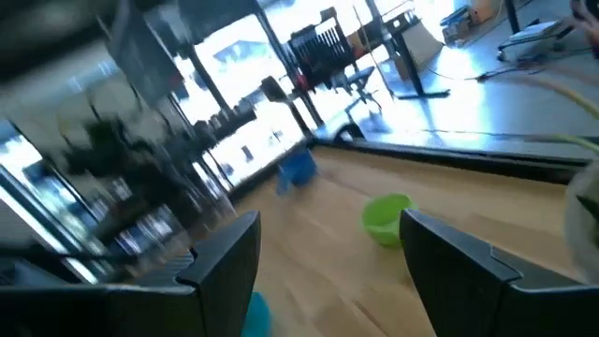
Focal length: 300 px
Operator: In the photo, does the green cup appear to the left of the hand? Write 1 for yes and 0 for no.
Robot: 0
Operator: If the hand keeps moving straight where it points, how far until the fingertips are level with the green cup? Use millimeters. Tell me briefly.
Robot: 249 millimeters or so.
